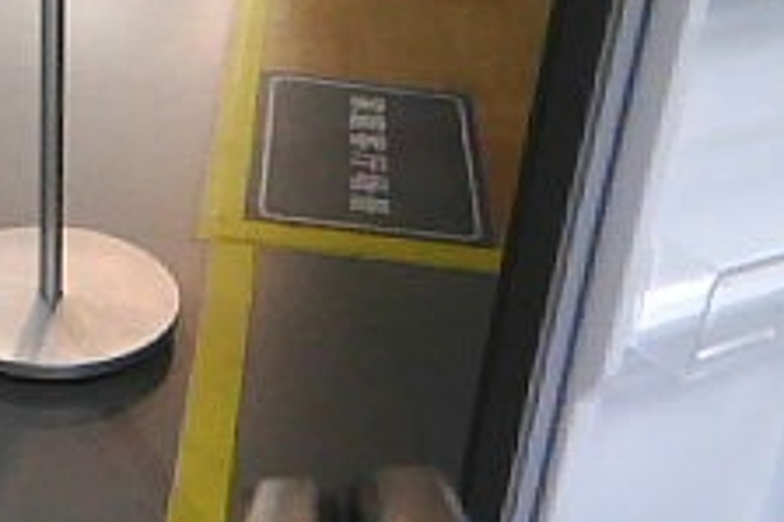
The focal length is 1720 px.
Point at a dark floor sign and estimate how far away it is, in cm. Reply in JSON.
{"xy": [358, 155], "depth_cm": 228.2}
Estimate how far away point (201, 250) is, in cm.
201.1
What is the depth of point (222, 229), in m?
2.060
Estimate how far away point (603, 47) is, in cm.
103.6
